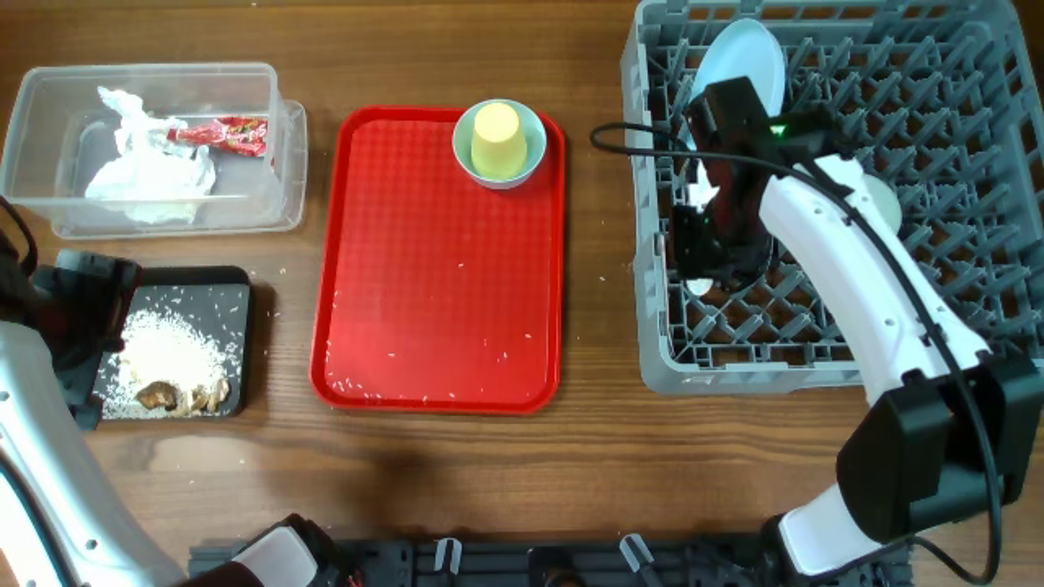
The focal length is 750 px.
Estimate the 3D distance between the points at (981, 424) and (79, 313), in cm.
62.6
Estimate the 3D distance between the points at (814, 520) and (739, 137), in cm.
32.3
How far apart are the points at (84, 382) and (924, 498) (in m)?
0.594
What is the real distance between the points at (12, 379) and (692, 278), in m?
0.554
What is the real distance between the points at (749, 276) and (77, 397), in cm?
59.1
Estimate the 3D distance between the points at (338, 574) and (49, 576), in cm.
39.0
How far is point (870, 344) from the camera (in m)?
0.464
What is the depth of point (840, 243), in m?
0.488
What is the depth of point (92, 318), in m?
0.570
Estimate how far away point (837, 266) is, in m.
0.486
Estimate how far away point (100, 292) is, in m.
0.586
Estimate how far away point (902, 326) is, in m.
0.449
